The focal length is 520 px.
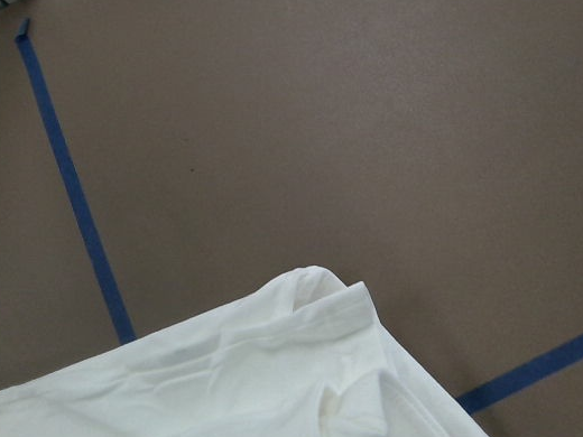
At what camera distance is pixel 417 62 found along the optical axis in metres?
0.307

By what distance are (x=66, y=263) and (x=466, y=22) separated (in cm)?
28.3

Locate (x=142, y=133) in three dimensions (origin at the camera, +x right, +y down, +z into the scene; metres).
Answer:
(-0.095, -0.054, 0.335)

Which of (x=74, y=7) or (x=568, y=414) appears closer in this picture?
(x=568, y=414)

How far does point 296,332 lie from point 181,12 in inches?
9.01

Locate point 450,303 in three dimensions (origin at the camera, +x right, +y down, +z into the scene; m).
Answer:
(0.082, 0.044, 0.267)

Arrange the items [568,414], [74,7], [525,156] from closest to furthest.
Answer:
[568,414] < [525,156] < [74,7]

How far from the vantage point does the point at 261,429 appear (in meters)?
0.268

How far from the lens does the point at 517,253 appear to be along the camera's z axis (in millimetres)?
266

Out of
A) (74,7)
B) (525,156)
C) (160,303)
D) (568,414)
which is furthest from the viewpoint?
(74,7)

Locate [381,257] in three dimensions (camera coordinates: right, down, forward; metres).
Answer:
(0.049, 0.021, 0.281)

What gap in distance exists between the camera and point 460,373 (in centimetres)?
25.7

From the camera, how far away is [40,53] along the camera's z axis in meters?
0.371

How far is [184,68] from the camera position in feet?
1.121

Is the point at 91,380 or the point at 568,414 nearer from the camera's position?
the point at 568,414

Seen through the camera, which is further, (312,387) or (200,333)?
(200,333)

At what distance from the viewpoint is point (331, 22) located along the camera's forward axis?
0.327m

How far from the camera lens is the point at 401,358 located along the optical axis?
0.865ft

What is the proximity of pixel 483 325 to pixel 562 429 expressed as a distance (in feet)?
0.190

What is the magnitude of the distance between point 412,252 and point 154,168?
0.544 ft

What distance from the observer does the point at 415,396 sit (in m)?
0.256

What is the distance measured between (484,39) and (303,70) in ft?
0.358

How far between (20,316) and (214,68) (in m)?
0.194
